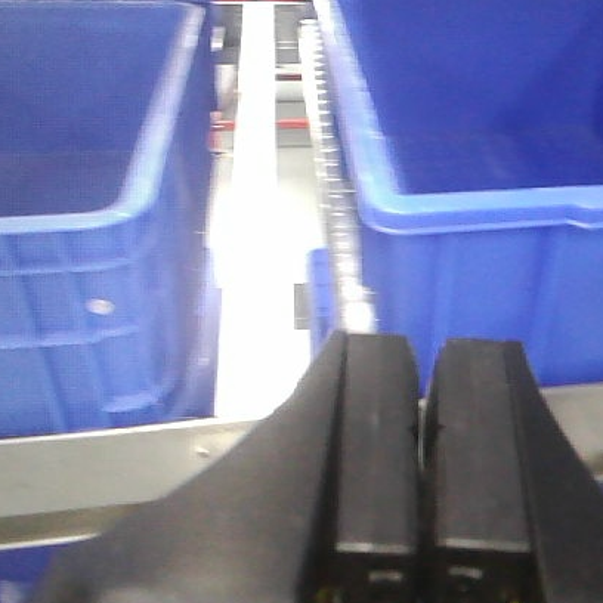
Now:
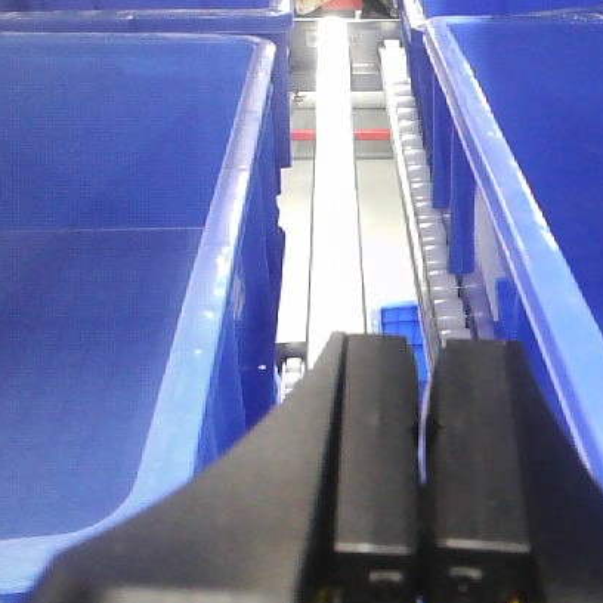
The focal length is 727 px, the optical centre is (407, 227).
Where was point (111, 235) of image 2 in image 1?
[81, 157]
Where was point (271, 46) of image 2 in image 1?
[197, 10]
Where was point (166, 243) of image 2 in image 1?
[125, 162]
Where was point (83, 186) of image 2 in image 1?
[59, 119]
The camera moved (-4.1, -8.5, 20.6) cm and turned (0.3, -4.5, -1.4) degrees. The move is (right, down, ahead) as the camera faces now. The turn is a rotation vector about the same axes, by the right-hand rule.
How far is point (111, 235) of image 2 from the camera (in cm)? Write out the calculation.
Match in image 1: (81, 157)
Lens distortion: small
With the camera's turn undone = (81, 157) rotated by (-0.3, 4.5, 1.4) degrees = (149, 156)
Disparity in y = 156 − 235 = -79 px
Pixels from centre = 156 − 227 = -71 px
Depth = (focal length × move down − pixels from centre × move ahead) ÷ disparity = (727 × (-8.5) − (-71) × 20.6) ÷ (-79) = (-6179.5 − (-1462.6)) ÷ (-79) = -4716.9 ÷ (-79) = 59.7 cm
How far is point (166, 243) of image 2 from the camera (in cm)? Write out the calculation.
Match in image 1: (125, 162)
Lens distortion: small
With the camera's turn undone = (125, 162) rotated by (-0.3, 4.5, 1.4) degrees = (191, 162)
Disparity in y = 162 − 243 = -81 px
Pixels from centre = 162 − 227 = -65 px
Depth = (focal length × move down − pixels from centre × move ahead) ÷ disparity = (727 × (-8.5) − (-65) × 20.6) ÷ (-81) = (-6179.5 − (-1339)) ÷ (-81) = -4840.5 ÷ (-81) = 59.8 cm
